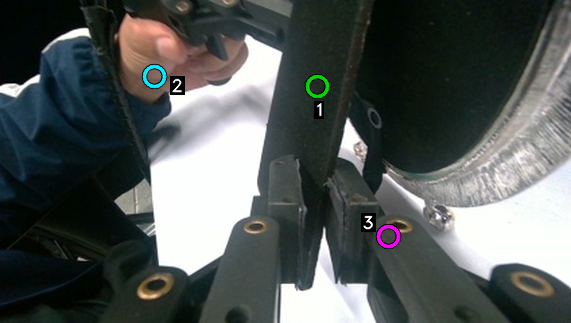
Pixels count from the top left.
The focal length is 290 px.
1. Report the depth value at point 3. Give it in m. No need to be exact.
Roughly 0.06 meters.
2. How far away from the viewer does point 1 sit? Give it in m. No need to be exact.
Roughly 0.09 meters.
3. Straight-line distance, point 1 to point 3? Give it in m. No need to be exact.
Roughly 0.05 meters.
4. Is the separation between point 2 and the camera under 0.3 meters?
Yes.
